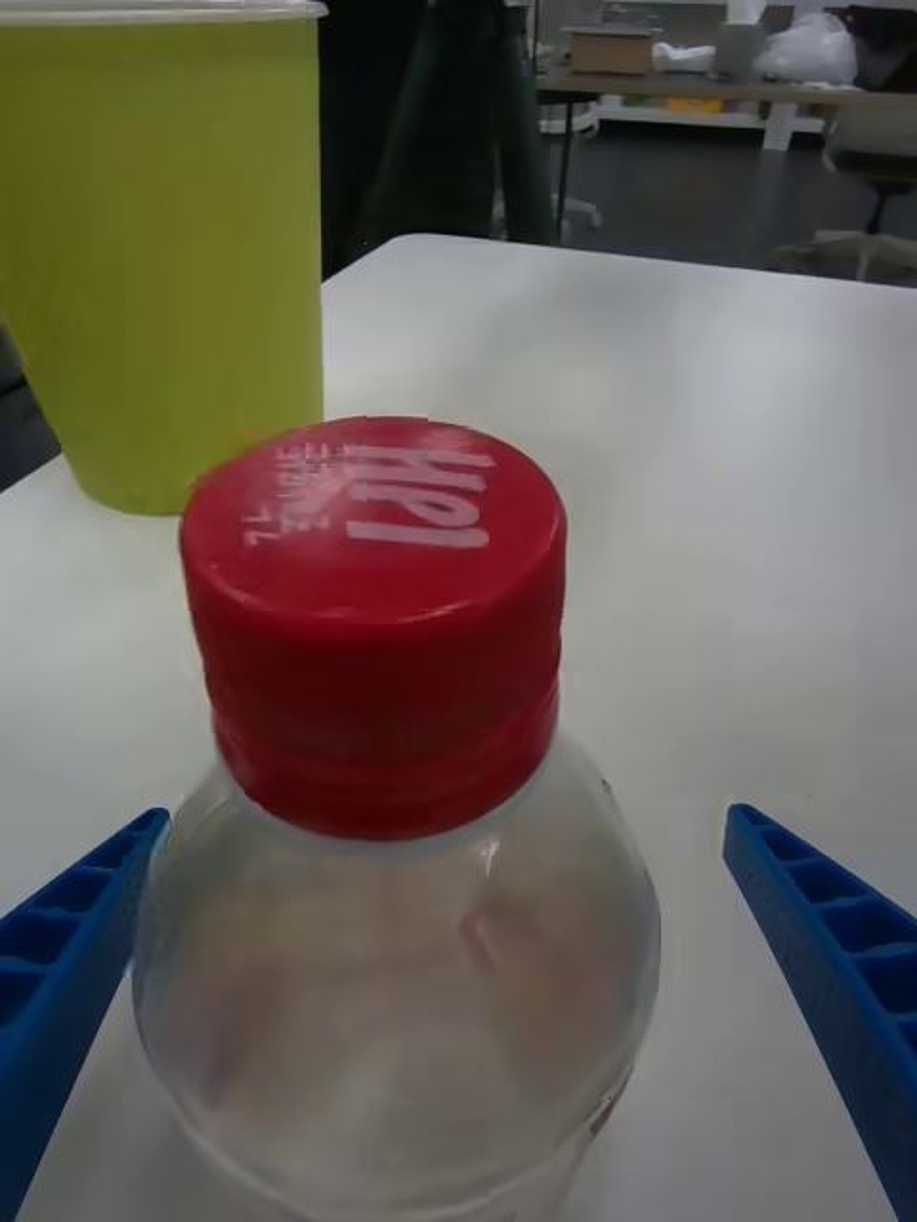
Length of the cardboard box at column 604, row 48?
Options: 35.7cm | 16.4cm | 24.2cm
24.2cm
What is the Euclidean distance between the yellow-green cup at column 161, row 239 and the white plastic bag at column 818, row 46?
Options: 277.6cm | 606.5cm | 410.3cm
277.6cm
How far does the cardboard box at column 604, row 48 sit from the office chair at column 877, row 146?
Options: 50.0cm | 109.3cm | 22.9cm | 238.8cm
109.3cm
